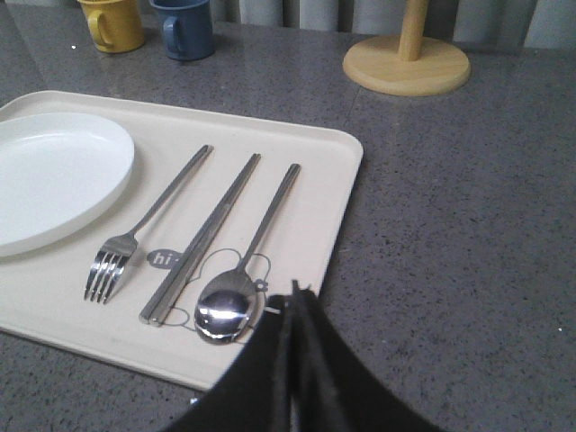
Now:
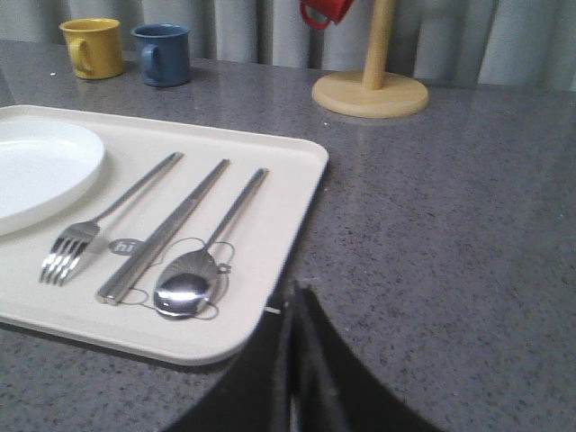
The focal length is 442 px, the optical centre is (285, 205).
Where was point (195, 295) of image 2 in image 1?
[236, 314]
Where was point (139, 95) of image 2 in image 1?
[164, 72]
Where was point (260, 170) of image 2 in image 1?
[293, 167]
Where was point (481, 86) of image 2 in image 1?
[527, 52]
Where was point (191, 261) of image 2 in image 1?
[229, 281]
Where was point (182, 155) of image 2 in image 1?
[212, 148]
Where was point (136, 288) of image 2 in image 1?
[177, 307]
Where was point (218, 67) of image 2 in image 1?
[242, 34]
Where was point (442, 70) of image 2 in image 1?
[485, 33]
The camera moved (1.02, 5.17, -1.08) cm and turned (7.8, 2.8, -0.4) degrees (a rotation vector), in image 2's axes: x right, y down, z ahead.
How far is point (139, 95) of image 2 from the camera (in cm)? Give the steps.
Match in image 1: (164, 72)
Lens distortion: small
With the camera's turn undone = (164, 72) rotated by (-7.8, -2.8, 0.4) degrees = (145, 133)
Shift in y = 133 - 95 = 38 px
Pixels from centre = 133 - 205 = -72 px
Depth = (focal length · move down - pixels from centre · move ahead) / shift = (442 · 5.17 - (-72) · (-1.08)) / 38 = (2285.14 - 77.76) / 38 = 2207.38 / 38 = 58.1 cm
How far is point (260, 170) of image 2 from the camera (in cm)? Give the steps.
Match in image 1: (293, 167)
Lens distortion: small
With the camera's turn undone = (293, 167) rotated by (-7.8, -2.8, 0.4) degrees = (271, 227)
Shift in y = 227 - 170 = 57 px
Pixels from centre = 227 - 205 = 22 px
Depth = (focal length · move down - pixels from centre · move ahead) / shift = (442 · 5.17 - 22 · (-1.08)) / 57 = (2285.14 - (-23.76)) / 57 = 2308.9 / 57 = 40.5 cm
